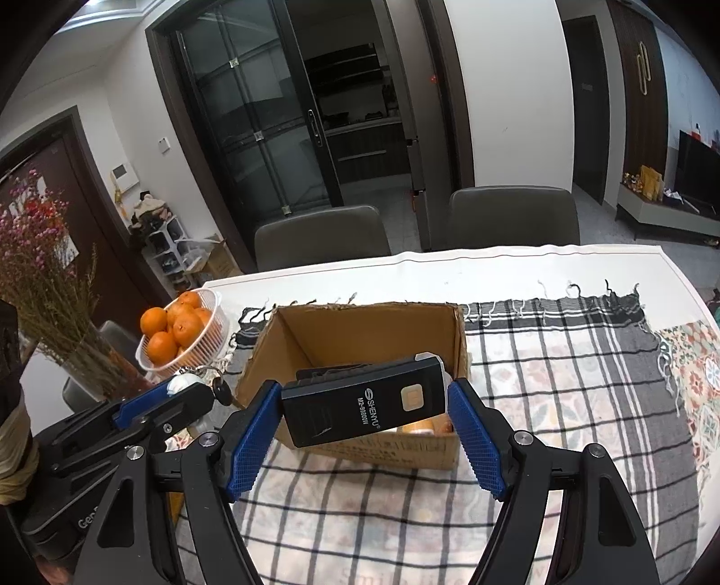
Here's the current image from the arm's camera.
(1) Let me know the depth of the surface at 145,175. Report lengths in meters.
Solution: 1.288
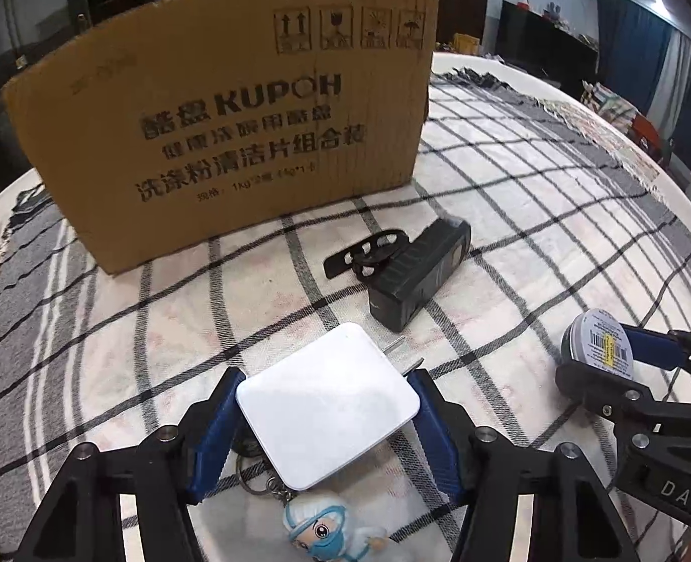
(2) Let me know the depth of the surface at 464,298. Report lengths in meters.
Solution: 0.166
